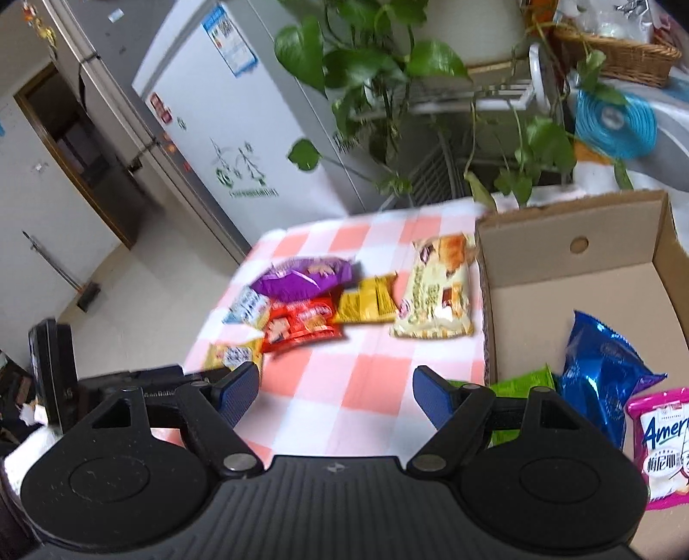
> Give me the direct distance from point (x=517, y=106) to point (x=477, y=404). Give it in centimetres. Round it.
28cm.
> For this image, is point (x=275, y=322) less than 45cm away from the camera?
Yes.
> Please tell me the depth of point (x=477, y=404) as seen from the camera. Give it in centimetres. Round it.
8cm.
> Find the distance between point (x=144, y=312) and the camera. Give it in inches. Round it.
53in.
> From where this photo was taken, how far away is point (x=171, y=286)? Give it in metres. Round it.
1.37m.
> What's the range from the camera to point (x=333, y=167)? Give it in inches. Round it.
18in.
